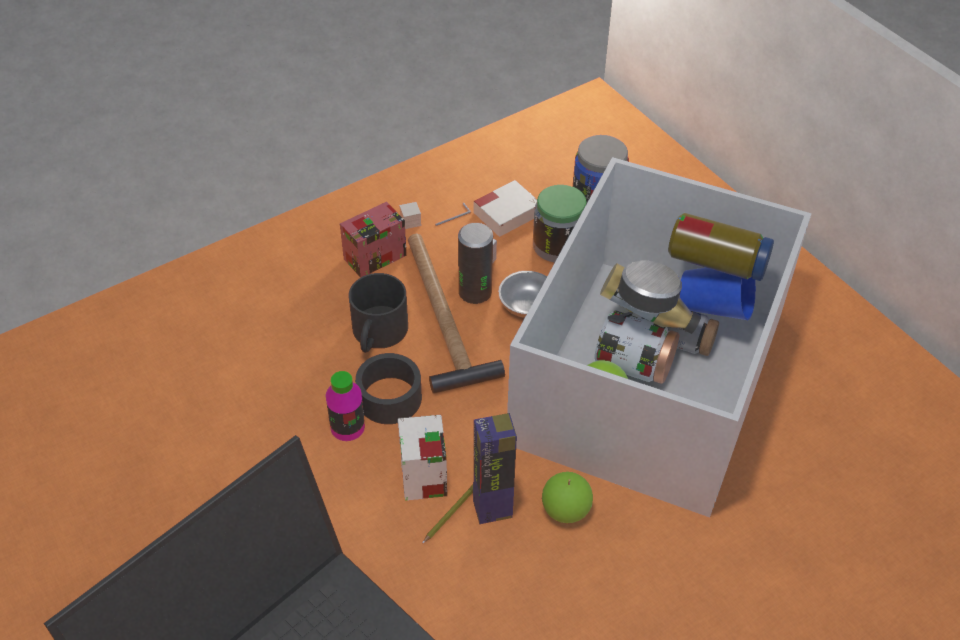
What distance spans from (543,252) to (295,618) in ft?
2.37

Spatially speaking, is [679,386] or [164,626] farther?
[679,386]

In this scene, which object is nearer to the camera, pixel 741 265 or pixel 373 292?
pixel 741 265

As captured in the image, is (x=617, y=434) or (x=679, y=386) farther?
(x=679, y=386)

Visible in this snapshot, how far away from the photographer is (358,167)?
10.805ft

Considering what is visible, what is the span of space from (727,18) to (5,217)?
211.1 cm

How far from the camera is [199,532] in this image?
53.03 inches

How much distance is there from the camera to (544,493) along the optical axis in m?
1.56

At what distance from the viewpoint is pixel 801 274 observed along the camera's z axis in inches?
74.45

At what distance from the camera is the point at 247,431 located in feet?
5.50

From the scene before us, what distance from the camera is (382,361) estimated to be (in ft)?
5.62

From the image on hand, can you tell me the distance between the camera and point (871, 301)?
6.170 feet

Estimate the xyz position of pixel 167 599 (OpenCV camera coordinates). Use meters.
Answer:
(-0.360, 0.322, 1.348)

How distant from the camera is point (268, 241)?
193.1cm

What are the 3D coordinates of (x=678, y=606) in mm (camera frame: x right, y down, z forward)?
(255, 368, 1501)

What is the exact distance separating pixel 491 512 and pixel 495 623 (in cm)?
15.0

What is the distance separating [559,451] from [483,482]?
0.16m
